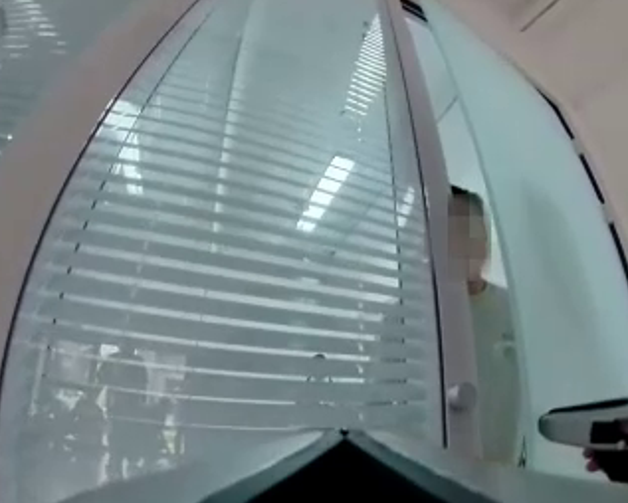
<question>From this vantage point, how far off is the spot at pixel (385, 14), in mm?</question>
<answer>It's 673 mm away.</answer>
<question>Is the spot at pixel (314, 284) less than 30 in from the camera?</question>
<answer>Yes.</answer>
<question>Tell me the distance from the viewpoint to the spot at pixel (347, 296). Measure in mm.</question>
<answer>293 mm or so.</answer>
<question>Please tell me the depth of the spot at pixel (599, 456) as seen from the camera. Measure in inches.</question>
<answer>Close to 5.9 in.</answer>
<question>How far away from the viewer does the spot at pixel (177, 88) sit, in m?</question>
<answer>0.327 m.</answer>
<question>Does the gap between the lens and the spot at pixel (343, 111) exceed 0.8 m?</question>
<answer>No.</answer>
